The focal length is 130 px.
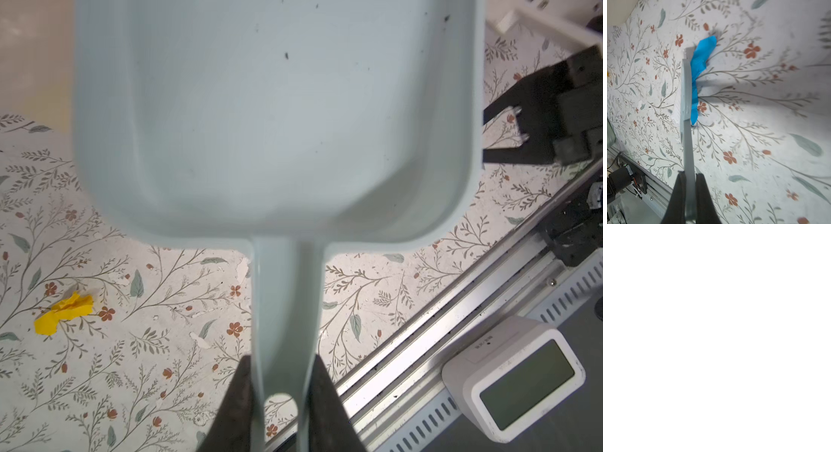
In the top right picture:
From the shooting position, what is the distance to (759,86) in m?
0.140

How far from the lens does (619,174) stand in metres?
0.354

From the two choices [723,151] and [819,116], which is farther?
[723,151]

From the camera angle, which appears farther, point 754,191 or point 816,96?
point 754,191

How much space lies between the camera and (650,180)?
13.31 inches

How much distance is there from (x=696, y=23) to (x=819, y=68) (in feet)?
0.434

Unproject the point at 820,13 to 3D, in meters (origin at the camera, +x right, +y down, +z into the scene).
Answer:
(0.071, -0.067, 0.108)

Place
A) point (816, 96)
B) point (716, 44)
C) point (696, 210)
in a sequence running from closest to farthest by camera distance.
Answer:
point (696, 210)
point (816, 96)
point (716, 44)

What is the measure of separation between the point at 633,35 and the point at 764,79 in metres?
0.262

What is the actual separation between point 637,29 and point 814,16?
26.3 centimetres

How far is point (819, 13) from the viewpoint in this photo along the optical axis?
0.109 m

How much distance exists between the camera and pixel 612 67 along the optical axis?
31.6cm

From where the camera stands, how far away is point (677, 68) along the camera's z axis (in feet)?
0.617

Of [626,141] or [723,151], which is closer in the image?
[723,151]

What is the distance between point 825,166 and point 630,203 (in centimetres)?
73.0

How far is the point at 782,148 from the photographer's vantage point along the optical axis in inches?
5.70

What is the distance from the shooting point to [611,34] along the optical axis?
275mm

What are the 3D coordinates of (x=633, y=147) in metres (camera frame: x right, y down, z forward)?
(-0.271, 0.107, 0.359)

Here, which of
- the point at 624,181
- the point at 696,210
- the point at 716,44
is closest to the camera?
the point at 696,210

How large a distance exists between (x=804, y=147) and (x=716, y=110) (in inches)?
3.62

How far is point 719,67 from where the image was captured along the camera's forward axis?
15.5 centimetres

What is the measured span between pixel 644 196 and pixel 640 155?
0.501 feet

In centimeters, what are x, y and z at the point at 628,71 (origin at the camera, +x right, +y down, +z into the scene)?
(-22.1, -9.3, 27.0)
